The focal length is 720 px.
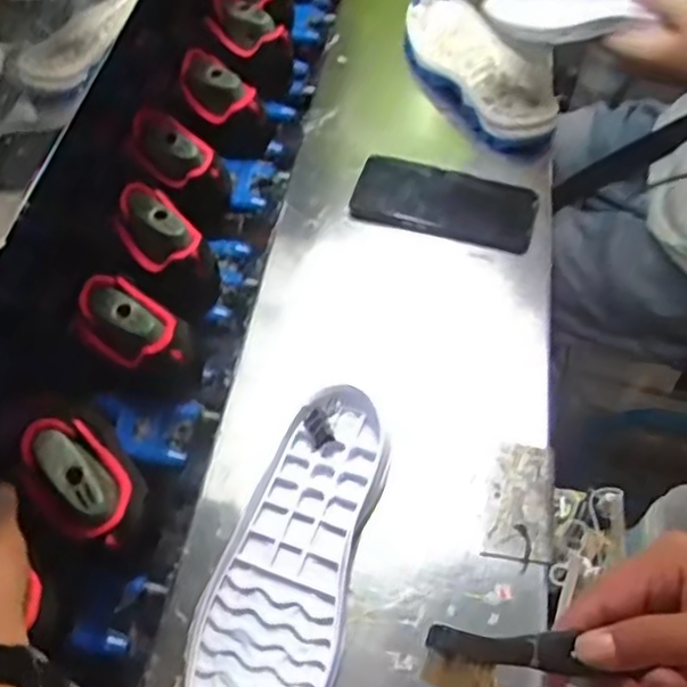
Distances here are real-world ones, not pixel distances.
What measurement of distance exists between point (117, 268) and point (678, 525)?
519 mm

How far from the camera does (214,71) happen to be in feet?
2.258

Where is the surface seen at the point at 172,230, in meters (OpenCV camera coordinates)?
(-0.135, -0.089, 0.577)

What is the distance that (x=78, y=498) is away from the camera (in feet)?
1.470

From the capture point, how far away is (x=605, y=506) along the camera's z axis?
528mm

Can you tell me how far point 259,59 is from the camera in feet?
2.624

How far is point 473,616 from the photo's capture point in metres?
0.444

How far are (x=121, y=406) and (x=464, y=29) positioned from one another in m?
0.533

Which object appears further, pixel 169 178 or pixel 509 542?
pixel 169 178

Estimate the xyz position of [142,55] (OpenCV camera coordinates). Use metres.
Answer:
(-0.188, -0.269, 0.693)

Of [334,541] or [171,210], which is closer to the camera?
[334,541]

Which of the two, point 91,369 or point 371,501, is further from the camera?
point 91,369

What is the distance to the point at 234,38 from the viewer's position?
765 mm

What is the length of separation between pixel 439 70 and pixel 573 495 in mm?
448

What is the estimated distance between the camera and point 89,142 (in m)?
0.639

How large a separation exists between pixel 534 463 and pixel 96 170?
0.449 m

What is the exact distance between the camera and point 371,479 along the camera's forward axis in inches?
19.02

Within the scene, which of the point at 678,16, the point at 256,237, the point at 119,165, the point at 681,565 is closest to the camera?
the point at 681,565

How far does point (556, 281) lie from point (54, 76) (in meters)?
0.583

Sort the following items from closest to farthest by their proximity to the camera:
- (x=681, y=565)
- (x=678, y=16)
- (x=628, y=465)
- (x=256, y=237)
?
(x=681, y=565) < (x=678, y=16) < (x=256, y=237) < (x=628, y=465)

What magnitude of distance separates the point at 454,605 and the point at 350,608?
2.60 inches

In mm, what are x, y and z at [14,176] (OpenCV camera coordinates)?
(-304, -154, 678)

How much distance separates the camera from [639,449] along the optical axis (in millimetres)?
1184
